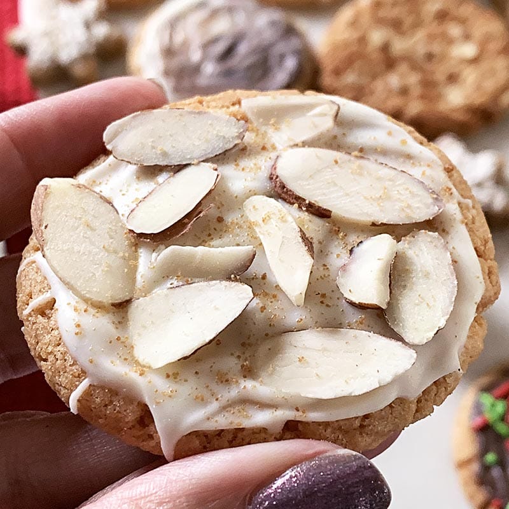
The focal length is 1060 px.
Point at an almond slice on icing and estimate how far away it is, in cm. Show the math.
Pixel: (352, 188)
Edges: (271, 170), (442, 209)
Apparent span = √((442 − 271)² + (209 − 170)²) = 175 px
Real span ≈ 2.4 cm
Depth = focal length × real span / apparent span = 1060 × 2.4 / 175 = 14.5 cm
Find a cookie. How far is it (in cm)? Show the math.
Pixel: (257, 274)
Edges: (21, 293), (494, 263)
Apparent span = √((494 − 21)² + (293 − 263)²) = 474 px
Real span ≈ 6.4 cm
Depth = focal length × real span / apparent span = 1060 × 6.4 / 474 = 14.3 cm
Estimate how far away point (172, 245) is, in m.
0.142
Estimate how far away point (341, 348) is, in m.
0.136
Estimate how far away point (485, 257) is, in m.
0.153
